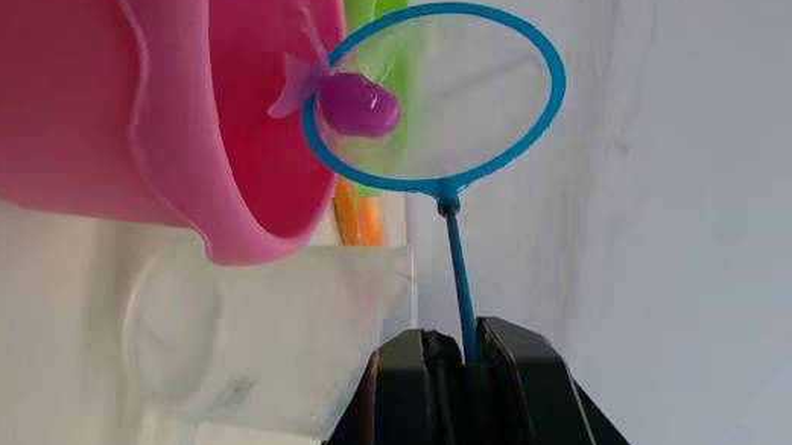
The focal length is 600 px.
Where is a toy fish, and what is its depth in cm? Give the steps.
Pixel: (357, 108)
Edge pixels: (284, 61), (391, 93)
Span in pixels = √((391 - 284)² + (93 - 61)²) = 112 px
Real span ≈ 3.4 cm
Depth = focal length · real span / span in pixels = 600 · 3.4 / 112 = 18.2 cm
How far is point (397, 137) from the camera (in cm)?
18.0
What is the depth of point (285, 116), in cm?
20.0
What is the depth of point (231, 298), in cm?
25.1
